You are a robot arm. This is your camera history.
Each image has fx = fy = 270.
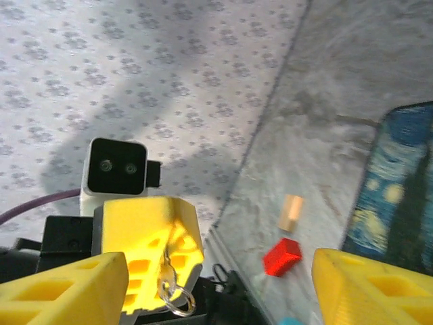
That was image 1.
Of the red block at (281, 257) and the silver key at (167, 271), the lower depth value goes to the silver key.
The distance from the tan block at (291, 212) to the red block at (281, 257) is 0.08 m.
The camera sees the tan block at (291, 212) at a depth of 0.43 m.
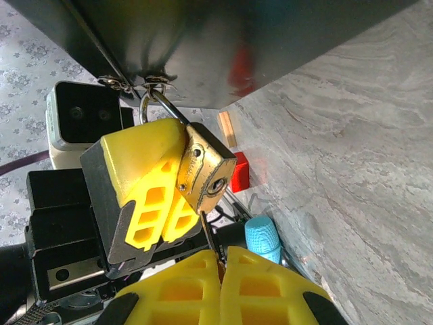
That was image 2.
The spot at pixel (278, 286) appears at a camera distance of 0.07 m.
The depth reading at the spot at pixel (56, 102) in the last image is 0.16 m.
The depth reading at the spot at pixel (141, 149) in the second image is 0.11 m.
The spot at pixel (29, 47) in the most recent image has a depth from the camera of 0.64 m.
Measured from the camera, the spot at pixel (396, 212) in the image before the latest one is 0.20 m away.
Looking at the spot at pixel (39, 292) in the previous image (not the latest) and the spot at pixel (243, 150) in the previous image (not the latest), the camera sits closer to the spot at pixel (39, 292) in the previous image (not the latest).
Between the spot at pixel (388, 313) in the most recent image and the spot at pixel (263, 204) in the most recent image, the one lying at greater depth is the spot at pixel (263, 204) in the most recent image.
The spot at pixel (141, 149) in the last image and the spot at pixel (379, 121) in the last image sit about 0.12 m from each other.
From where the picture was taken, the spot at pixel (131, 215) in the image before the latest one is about 0.12 m away.
